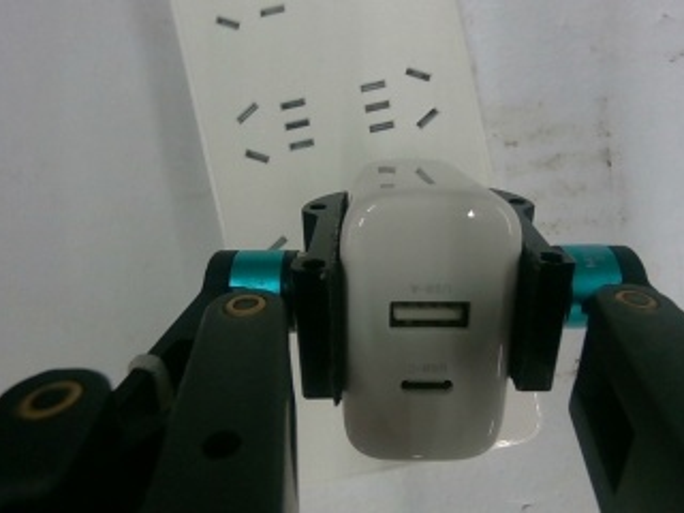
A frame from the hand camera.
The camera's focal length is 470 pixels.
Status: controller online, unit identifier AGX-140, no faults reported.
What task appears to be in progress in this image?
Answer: Plugging a charger into a power strip
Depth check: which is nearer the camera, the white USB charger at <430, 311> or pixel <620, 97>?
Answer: The white USB charger at <430, 311> is closer to the camera.
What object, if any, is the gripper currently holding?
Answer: A white USB charger
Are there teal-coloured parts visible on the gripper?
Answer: Yes, teal-coloured parts are visible on both sides of the gripper.
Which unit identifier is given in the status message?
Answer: AGX-140
